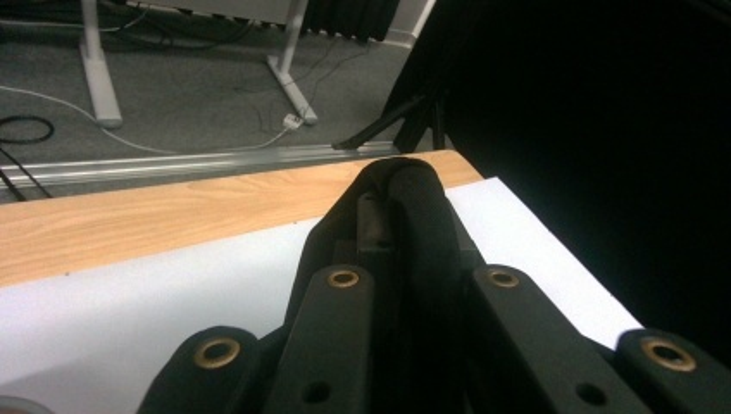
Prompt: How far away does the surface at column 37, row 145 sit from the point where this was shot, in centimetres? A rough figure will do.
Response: Close to 106 centimetres.

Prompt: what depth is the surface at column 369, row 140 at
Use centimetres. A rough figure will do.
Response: It's roughly 171 centimetres from the lens.

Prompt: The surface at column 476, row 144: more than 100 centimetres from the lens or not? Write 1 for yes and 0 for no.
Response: 1

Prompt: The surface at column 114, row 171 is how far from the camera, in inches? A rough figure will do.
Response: I'd say 43 inches.

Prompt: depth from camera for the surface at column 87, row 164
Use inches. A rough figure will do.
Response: The camera is 42 inches from the surface at column 87, row 164.

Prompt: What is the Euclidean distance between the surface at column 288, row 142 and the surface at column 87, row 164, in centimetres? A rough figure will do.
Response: Estimated: 66 centimetres.

